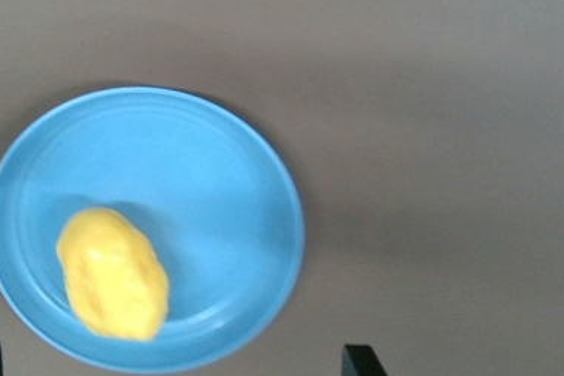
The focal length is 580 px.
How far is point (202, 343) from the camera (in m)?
0.391
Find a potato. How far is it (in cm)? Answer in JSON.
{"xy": [115, 275], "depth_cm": 33.3}
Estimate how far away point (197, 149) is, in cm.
36.2
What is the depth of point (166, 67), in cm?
35.3
